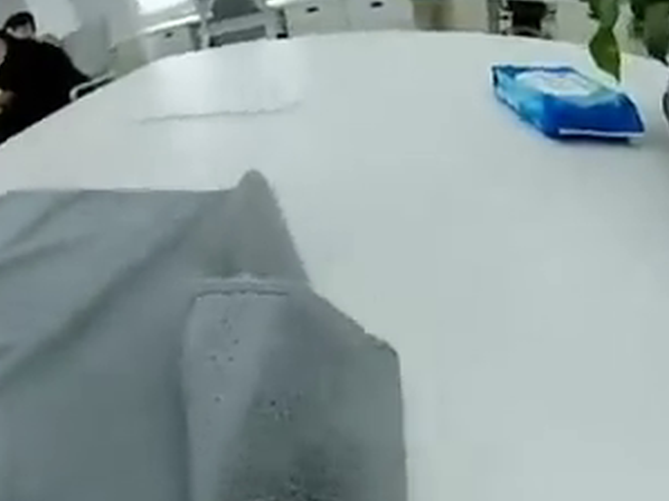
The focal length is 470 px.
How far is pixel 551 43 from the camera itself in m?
0.84

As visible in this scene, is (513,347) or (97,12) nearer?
(513,347)

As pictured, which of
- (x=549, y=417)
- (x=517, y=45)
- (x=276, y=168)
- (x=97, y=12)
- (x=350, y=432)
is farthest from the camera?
(x=97, y=12)

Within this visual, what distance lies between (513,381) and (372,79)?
535 millimetres

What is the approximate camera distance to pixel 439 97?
1.734ft

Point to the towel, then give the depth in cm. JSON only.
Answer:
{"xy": [12, 408], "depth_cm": 19.5}

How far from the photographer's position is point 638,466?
0.462ft

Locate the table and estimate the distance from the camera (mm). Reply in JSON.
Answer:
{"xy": [616, 341], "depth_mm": 195}

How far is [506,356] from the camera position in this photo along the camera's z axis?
0.643 feet

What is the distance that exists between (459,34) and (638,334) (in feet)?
2.99

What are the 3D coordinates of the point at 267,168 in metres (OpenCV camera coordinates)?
(-0.056, -0.071, 0.400)

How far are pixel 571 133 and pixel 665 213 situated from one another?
0.14 meters

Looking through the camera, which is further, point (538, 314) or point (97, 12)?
point (97, 12)

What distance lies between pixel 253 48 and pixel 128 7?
3992 mm

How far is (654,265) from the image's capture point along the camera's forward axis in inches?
9.43

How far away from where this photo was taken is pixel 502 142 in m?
0.40

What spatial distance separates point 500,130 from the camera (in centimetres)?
42.5

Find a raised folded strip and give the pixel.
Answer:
[291,408]

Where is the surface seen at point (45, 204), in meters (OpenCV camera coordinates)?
(-0.301, -0.060, 0.435)

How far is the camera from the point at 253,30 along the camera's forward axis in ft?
8.96

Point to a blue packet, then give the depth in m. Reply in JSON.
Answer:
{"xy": [560, 104], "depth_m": 0.388}
